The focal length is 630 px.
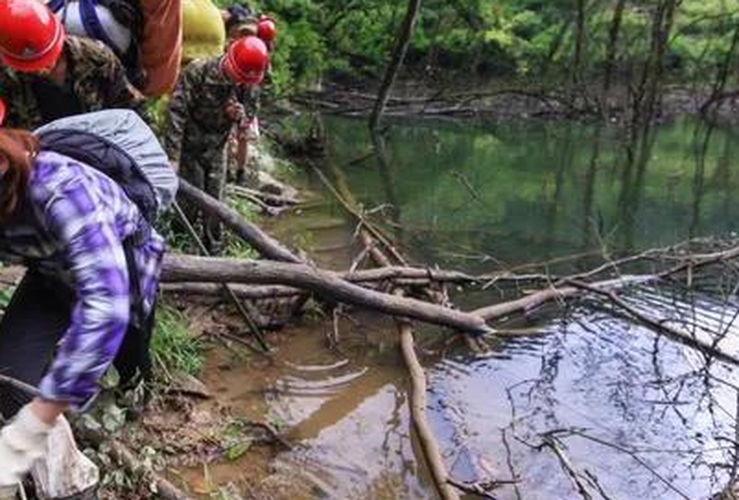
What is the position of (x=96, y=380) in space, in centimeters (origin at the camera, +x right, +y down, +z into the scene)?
(-74, 35, 162)

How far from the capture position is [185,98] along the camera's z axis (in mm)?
5031

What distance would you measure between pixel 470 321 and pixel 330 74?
1805cm

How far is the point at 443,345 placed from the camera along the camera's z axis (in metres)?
4.78

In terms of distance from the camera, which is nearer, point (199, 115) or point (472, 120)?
point (199, 115)

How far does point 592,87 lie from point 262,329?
23.2 meters

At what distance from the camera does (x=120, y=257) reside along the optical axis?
1692 millimetres

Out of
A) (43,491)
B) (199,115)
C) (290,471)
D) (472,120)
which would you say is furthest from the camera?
(472,120)

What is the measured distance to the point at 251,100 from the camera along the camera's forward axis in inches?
259

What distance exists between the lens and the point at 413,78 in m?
25.7

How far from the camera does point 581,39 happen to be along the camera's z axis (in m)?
20.5

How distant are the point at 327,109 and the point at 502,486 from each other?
15.6 meters

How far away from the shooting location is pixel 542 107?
24.0 m

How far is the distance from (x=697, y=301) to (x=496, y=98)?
1867 centimetres

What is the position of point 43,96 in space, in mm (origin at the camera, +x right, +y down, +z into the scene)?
(-2033, -952, 3597)

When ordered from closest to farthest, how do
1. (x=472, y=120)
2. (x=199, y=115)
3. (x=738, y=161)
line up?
(x=199, y=115) → (x=738, y=161) → (x=472, y=120)

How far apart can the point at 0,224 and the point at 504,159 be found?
13.1 metres

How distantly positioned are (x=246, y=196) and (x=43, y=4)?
13.0ft

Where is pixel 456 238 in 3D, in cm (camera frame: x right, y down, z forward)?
(98, -15, 775)

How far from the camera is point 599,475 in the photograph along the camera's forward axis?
366 centimetres

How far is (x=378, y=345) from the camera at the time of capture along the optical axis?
463 centimetres
